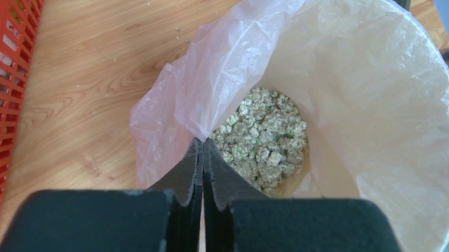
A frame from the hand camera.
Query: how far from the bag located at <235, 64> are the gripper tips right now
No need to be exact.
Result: That's about 5 centimeters.
